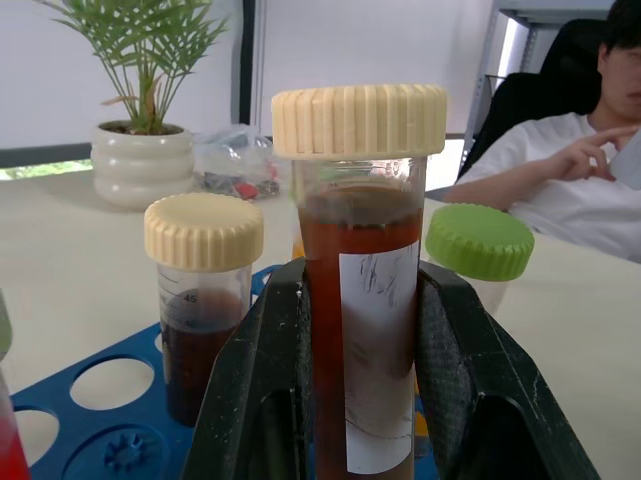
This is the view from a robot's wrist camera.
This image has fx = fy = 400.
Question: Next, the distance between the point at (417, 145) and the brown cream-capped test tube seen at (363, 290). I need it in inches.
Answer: 1.1in

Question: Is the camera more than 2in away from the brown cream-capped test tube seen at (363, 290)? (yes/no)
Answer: Yes

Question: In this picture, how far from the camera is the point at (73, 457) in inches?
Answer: 4.9in

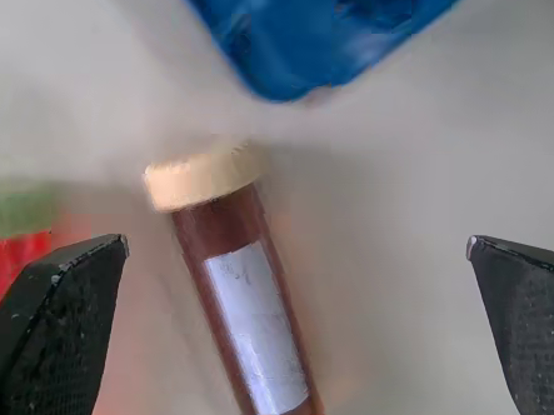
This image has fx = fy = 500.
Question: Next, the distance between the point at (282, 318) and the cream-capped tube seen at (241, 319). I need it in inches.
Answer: 0.6in

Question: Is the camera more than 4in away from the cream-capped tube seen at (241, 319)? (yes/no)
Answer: Yes

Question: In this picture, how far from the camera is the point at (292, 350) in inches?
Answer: 6.7in

